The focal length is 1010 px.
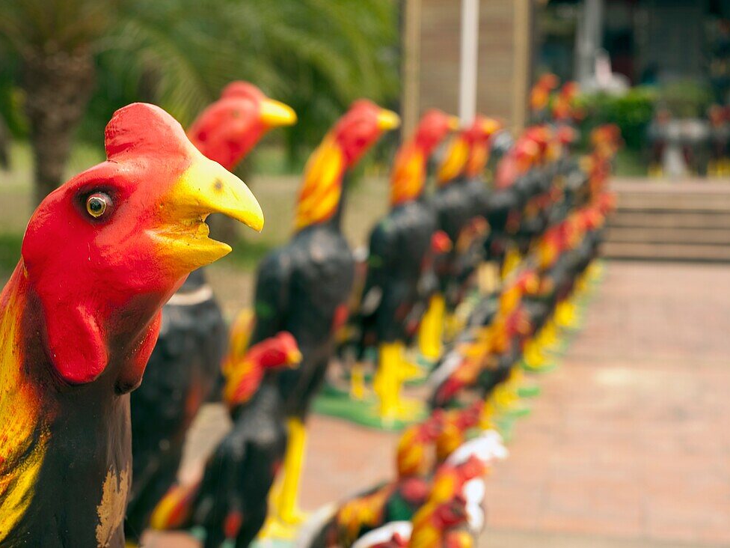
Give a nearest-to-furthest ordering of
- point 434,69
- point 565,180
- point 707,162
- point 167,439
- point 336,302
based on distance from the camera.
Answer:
point 167,439
point 336,302
point 565,180
point 434,69
point 707,162

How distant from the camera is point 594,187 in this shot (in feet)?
39.5

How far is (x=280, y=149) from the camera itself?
456 inches

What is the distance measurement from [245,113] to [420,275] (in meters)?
3.19

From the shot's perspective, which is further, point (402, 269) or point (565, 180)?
point (565, 180)

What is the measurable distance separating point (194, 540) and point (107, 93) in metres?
5.97

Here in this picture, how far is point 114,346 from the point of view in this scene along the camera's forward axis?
1.41 m

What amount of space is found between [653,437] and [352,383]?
2.07 metres

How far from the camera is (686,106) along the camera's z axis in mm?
24239

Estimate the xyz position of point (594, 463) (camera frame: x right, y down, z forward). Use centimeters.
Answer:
(132, 109, 582)

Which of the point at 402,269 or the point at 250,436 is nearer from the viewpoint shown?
the point at 250,436

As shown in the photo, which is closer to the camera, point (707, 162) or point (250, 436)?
point (250, 436)

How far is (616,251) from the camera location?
14632 mm

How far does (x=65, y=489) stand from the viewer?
4.80 ft

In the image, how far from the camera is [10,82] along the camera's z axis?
9338 millimetres

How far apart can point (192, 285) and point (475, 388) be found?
300cm

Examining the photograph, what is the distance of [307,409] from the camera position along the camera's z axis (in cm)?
442

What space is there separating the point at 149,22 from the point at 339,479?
4239mm

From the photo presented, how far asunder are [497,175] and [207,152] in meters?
6.39

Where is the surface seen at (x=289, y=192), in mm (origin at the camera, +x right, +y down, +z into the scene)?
(-1138, -1239, 15233)

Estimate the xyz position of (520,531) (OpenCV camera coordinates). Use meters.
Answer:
(0.74, 1.21, 4.77)

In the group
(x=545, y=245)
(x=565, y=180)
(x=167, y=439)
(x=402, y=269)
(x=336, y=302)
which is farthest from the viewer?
(x=565, y=180)

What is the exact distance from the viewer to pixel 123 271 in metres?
1.36
